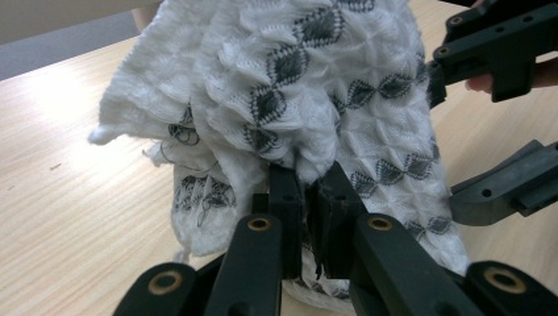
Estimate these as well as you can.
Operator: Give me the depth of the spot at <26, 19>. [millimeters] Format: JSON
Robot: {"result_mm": 1167}
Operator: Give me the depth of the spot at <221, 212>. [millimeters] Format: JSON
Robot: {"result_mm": 109}
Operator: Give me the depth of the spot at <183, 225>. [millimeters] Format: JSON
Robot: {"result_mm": 117}
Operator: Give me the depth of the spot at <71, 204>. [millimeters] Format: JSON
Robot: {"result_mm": 216}
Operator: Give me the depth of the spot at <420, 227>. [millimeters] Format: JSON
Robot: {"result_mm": 110}
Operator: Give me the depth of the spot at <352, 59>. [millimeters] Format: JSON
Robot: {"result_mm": 85}
